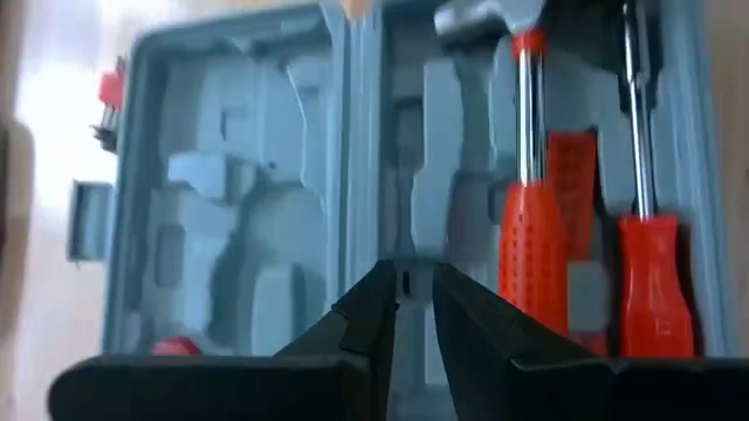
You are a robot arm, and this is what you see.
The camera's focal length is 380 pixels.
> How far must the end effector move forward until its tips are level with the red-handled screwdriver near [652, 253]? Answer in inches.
0.8in
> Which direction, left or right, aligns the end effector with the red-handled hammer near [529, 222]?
right
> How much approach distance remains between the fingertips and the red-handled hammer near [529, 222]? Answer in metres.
0.028m
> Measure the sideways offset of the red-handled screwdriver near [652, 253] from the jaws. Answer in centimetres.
right by 8.4cm
